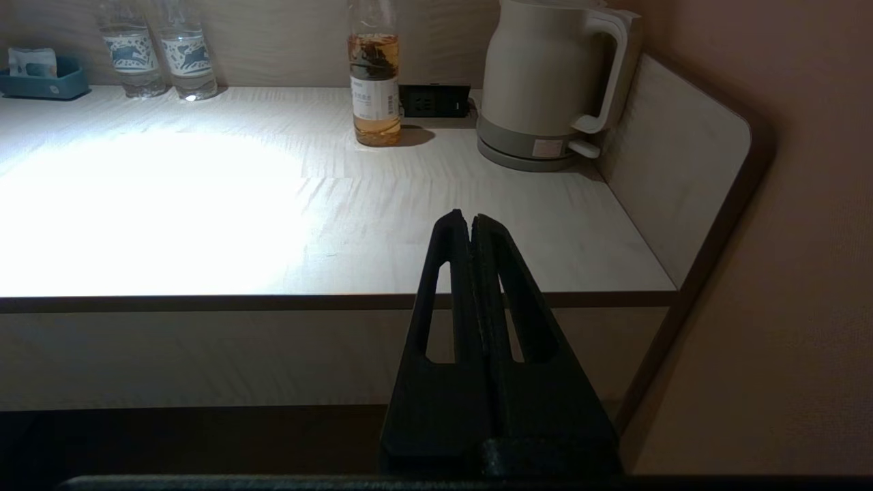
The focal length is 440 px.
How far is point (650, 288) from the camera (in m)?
0.408
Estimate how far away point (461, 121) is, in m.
0.670
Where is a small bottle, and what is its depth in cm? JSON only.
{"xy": [180, 31], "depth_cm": 65.6}
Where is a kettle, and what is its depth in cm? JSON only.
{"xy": [543, 65], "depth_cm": 48.2}
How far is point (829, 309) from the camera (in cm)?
28.8
